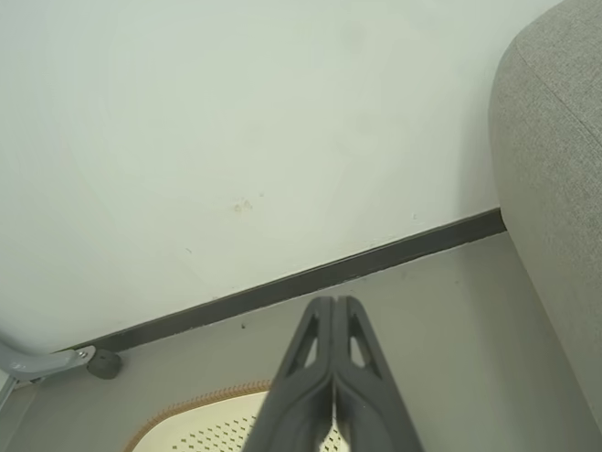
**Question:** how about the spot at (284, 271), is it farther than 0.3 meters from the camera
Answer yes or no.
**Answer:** yes

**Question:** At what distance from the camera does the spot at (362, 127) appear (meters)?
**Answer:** 0.625 meters

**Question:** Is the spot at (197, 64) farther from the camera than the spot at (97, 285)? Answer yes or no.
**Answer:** no

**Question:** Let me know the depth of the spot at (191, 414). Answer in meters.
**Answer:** 0.538 meters

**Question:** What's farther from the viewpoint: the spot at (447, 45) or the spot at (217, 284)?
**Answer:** the spot at (217, 284)

